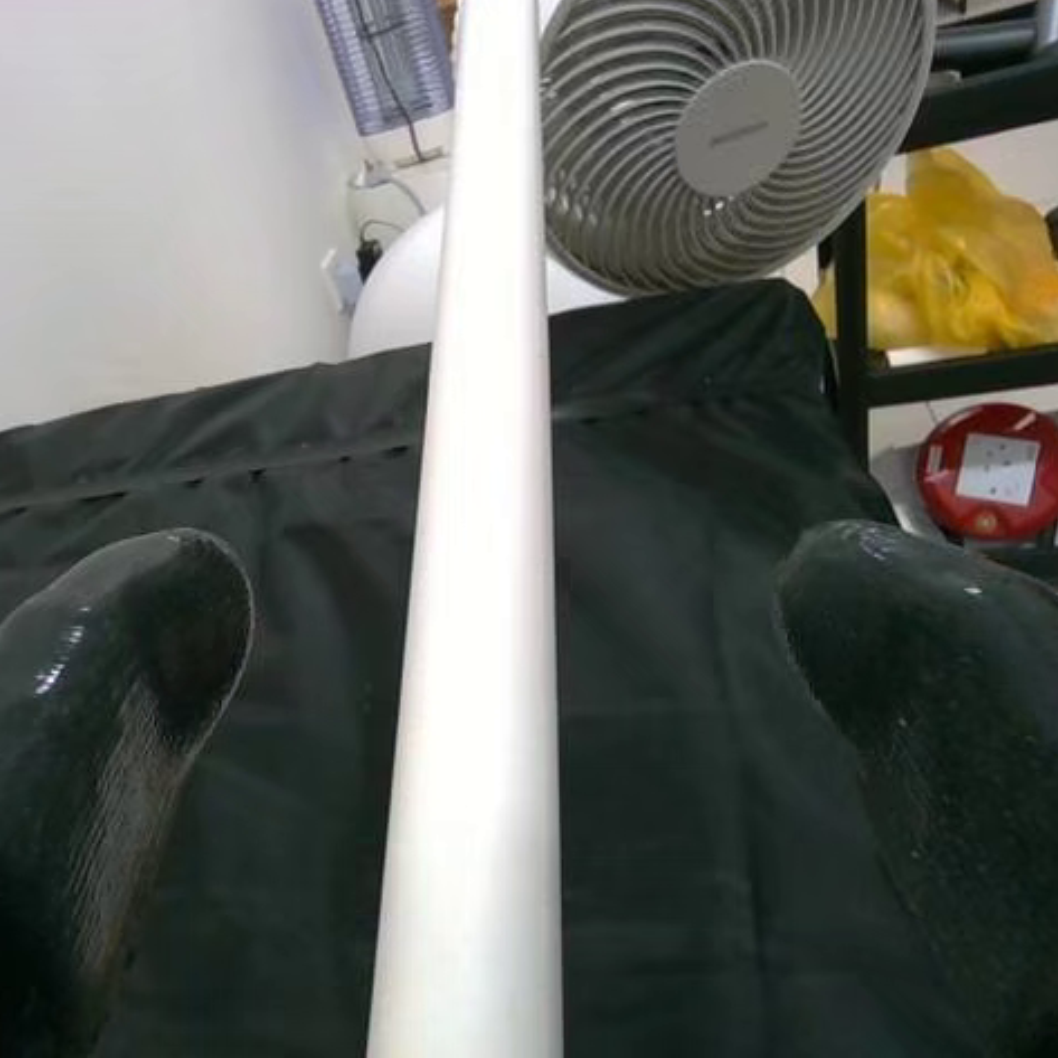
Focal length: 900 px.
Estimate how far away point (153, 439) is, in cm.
54.9
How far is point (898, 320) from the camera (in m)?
0.96
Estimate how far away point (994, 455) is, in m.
1.06
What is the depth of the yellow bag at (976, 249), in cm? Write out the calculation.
Actual size ≈ 19.2 cm
Edge pixels: (976, 168), (976, 347)
Size in the image = 347 - 168 = 179 px
Depth = focal length * actual size / size in the image = 900 * 19.2 / 179 = 96.5 cm
